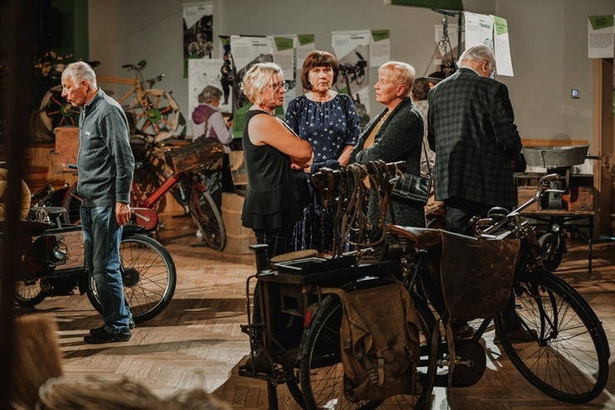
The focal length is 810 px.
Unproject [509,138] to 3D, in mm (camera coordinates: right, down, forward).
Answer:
(1035, -344, 4180)

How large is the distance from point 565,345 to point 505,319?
735 mm

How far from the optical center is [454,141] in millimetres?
4301

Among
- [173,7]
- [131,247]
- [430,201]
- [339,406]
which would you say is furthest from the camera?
[173,7]

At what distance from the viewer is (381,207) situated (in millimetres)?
3131

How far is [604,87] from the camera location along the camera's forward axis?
909 centimetres

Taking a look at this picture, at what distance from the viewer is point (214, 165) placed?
8.98 meters

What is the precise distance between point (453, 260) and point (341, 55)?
24.4 ft

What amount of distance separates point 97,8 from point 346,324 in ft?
33.3

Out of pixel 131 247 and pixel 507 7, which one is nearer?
pixel 131 247

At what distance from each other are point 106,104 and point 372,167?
1921 mm

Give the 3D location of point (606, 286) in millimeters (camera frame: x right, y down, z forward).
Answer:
(2277, 624, 6203)

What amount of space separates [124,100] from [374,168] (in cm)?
935

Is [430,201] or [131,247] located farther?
[430,201]

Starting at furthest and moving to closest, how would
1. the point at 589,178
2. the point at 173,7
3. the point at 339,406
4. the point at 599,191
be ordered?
the point at 173,7, the point at 599,191, the point at 589,178, the point at 339,406

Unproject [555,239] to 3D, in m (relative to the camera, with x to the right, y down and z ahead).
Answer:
(1.87, 0.26, 6.14)

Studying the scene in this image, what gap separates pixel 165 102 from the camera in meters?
11.7

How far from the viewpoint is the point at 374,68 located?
10.2 metres

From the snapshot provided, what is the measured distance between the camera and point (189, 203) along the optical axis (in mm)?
8227

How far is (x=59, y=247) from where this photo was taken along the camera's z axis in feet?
15.9

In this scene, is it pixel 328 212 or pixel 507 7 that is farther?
pixel 507 7

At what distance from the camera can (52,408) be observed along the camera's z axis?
1.67 meters

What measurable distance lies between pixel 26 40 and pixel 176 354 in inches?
141
